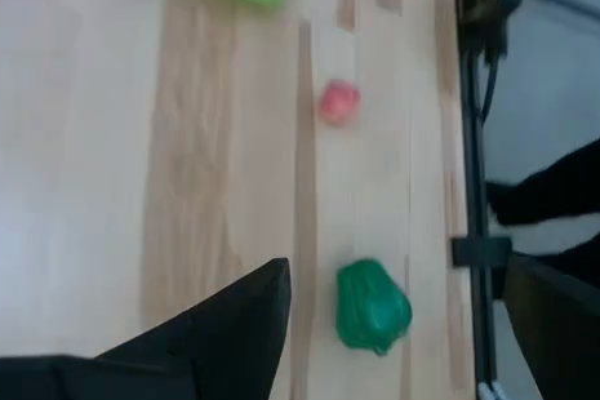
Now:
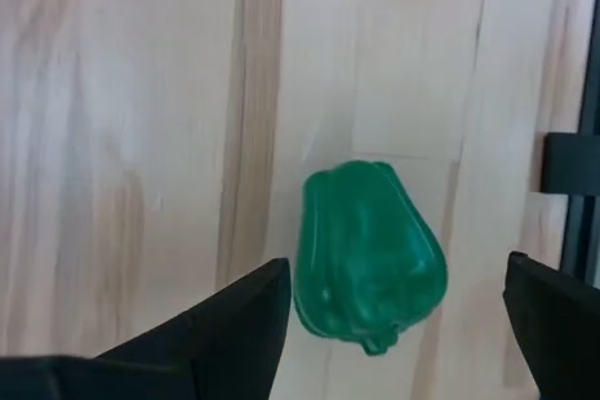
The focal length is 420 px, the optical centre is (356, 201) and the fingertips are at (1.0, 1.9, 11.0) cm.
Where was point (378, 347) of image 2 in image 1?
[383, 351]
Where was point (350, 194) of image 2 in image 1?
[362, 274]
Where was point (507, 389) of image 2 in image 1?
[454, 388]
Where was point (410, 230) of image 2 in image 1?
[392, 288]
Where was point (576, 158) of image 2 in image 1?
[469, 248]
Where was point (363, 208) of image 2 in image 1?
[369, 280]
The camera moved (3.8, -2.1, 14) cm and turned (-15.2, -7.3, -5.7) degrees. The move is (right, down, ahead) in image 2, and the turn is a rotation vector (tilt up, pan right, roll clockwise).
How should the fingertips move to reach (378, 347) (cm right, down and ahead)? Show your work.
In image 1: (383, 351)
Lens distortion: small
Without the rotation = (383, 351) rotated by (15.2, 7.3, 5.7) degrees = (425, 239)
Disparity in y = 239 − 347 = -108 px
Pixels from centre = 239 − 201 = 38 px
Depth = (focal length × move down − pixels from centre × move ahead) / disparity = (420 × (-2.1) − 38 × 14) / (-108) = (-882 − 532) / (-108) = -1414 / (-108) = 13.1 cm
Right of the camera = (x − centre x) × depth / focal length = (378 − 356) × 13.1 / 420 = 0.7 cm
Down from the camera = (y − centre y) × depth / focal length = (347 − 201) × 13.1 / 420 = 4.6 cm
Offset = (right, down, depth) − fingertips = (0.7, 4.6, 13.1) − (1.0, 1.9, 11.0) = (-0.3, 2.7, 2.1) cm
Would the fingertips close on that exact spot? no
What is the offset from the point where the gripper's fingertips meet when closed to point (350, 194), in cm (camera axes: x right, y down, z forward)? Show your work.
In image 1: (362, 274)
Lens distortion: small
Without the rotation = (362, 274) rotated by (15.2, 7.3, 5.7) degrees = (414, 165)
Disparity in x = 414 − 350 = 64 px
Pixels from centre = 414 − 356 = 58 px
Depth = (focal length × move right − pixels from centre × move ahead) / disparity = (420 × 3.8 − 58 × 14) / 64 = (1596 − 812) / 64 = 784 / 64 = 12.2 cm
Right of the camera = (x − centre x) × depth / focal length = (350 − 356) × 12.2 / 420 = -0.2 cm
Down from the camera = (y − centre y) × depth / focal length = (194 − 201) × 12.2 / 420 = -0.2 cm
Offset = (right, down, depth) − fingertips = (-0.2, -0.2, 12.2) − (1.0, 1.9, 11.0) = (-1.2, -2.1, 1.2) cm
Would the fingertips close on that exact spot? no
